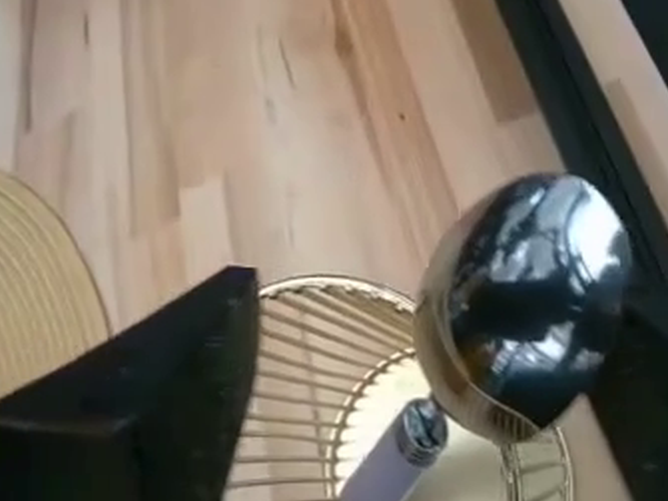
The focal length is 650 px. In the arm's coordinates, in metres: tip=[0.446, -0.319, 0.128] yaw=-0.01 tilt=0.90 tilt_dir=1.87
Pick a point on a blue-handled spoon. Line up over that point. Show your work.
Blue-handled spoon: at (525, 292)
Going straight down, the gripper lands at: (524, 390)
Error right in the image ≈ 0.019 m
Error up in the image ≈ -0.009 m, after correcting for the viewing angle (in raw pixels, the point is above the landing spot)
Image right, in the arm's axes = (cos(yaw), sin(yaw)) = (cos(-0.01), sin(-0.01)) = (1.000, -0.010)
Image up, in the arm's axes = (-sin(yaw), cos(yaw)) = (0.010, 1.000)
Move = error right × image right + error up × image up = 0.019 × (1.000, -0.010) + (-0.009) × (0.010, 1.000) = (0.019, -0.009) m
New position = tip + move = (0.446, -0.319) + (0.019, -0.009) = (0.465, -0.328) m
Distance to move = √(0.019² + (-0.009)²) = 0.021 m
Lined up to begin with (within 0.02 m)? 0.021 ≥ 0.02, so no
